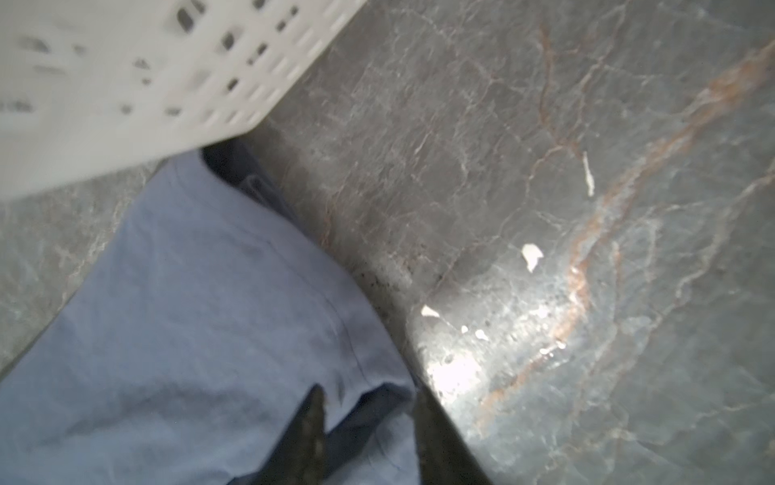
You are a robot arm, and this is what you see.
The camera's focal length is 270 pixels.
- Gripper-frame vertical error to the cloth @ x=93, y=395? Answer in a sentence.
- It's 0.062 m down.
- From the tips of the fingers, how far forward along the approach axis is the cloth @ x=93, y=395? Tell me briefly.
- Estimated 0.046 m.
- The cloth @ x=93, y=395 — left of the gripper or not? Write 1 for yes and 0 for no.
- 1
